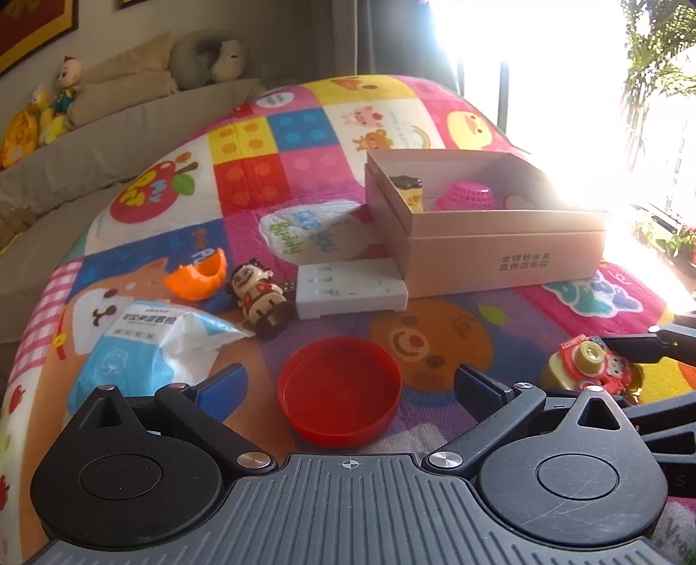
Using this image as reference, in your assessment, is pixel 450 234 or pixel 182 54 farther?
pixel 182 54

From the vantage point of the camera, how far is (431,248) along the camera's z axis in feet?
0.699

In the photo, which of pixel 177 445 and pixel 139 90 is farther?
pixel 139 90

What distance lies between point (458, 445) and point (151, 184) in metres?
0.473

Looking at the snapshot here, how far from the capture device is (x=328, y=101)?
0.508 meters

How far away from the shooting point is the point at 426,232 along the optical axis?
0.677 feet

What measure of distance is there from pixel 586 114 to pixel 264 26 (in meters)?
1.943

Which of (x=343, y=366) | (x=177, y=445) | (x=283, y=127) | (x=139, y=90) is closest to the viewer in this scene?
(x=177, y=445)

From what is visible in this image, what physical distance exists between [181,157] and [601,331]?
54.8 centimetres

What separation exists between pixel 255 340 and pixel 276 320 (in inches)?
0.77

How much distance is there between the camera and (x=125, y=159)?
0.904m

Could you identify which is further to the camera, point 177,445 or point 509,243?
point 509,243

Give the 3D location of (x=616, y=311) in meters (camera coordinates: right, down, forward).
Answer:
(0.231, 0.022, 0.211)

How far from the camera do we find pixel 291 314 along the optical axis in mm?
229

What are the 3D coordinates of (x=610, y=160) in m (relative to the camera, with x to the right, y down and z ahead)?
(1.453, -0.702, 1.272)

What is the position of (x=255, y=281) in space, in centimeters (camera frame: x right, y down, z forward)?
(-6.5, -0.3, 22.2)

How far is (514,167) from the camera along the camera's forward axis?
0.356 meters

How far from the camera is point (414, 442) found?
148 millimetres

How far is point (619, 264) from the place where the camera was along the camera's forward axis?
0.267m

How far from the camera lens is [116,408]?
70 millimetres

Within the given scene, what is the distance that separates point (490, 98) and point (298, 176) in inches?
112.99

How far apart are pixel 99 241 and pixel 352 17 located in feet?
2.649

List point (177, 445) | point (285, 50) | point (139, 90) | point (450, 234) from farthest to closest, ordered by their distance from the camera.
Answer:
point (285, 50) → point (139, 90) → point (450, 234) → point (177, 445)
